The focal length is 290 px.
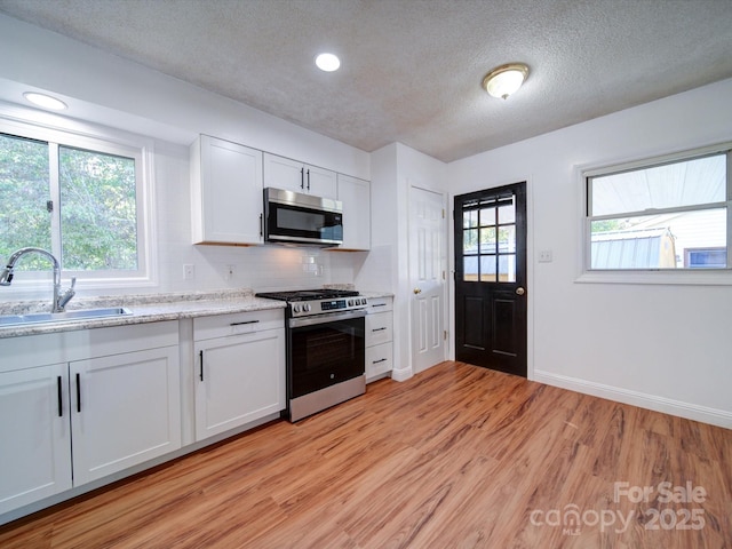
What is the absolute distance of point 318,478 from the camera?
168 cm

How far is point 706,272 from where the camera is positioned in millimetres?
2199

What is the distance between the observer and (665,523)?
53.7 inches

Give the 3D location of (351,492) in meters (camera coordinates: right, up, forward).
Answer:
(-0.08, -1.17, 1.58)

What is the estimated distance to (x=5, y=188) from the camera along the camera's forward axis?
5.92 ft

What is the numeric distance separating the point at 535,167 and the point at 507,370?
7.11 ft

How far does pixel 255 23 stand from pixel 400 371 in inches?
118

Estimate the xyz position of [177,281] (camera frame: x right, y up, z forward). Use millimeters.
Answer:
(-1513, -60, 2365)

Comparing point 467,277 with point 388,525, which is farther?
point 467,277

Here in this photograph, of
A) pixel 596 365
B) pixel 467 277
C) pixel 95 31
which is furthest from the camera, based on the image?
pixel 467 277

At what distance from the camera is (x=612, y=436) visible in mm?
2062

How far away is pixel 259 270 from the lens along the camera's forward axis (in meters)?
2.80

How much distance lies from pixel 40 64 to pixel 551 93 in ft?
10.9

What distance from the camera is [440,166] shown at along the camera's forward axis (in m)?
3.62

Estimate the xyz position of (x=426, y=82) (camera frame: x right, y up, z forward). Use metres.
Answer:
(0.43, 1.39, 2.13)

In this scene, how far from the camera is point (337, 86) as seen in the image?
2.17 metres

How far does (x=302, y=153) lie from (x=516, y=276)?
8.25 ft

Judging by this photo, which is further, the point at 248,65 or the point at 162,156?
the point at 162,156

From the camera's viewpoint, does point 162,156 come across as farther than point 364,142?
No

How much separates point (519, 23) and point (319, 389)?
2.75m

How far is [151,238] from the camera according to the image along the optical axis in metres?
2.27

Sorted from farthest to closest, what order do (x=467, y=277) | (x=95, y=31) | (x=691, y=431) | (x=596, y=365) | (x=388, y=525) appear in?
(x=467, y=277), (x=596, y=365), (x=691, y=431), (x=95, y=31), (x=388, y=525)

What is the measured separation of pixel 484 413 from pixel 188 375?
221 cm
